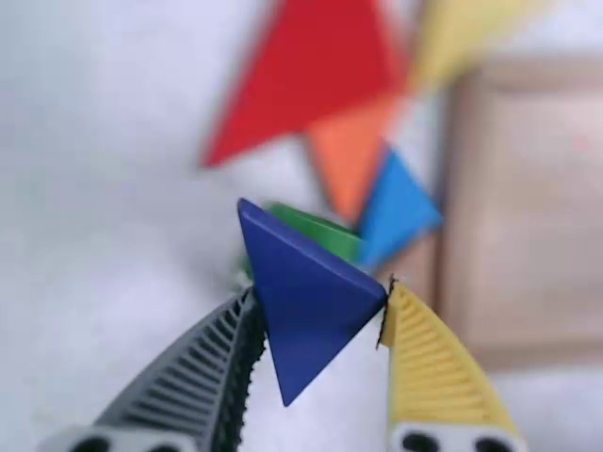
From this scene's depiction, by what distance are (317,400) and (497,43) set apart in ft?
0.478

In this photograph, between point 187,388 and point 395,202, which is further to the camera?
point 395,202

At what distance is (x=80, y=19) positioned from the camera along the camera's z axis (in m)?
0.134

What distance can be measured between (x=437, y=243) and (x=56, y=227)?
0.448ft

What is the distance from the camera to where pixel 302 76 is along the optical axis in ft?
0.436

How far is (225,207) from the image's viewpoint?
0.151 meters

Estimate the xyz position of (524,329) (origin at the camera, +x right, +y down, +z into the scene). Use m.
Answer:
(0.087, 0.040, 0.167)

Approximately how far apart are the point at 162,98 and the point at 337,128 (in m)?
0.059

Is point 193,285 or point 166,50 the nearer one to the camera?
point 166,50

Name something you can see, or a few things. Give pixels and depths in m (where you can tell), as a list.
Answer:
- tray (528, 216): 0.155 m
- dark blue triangle (306, 292)

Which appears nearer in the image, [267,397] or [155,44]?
[155,44]

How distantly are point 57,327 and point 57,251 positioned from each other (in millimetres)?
30

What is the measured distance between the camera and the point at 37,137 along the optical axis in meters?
0.142

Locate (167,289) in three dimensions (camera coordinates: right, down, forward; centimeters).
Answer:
(-5.0, 2.3, 15.8)

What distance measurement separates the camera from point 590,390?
17.5 centimetres

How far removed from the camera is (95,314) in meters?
0.159

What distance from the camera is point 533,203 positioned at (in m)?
0.154

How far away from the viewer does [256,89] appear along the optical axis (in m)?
0.134
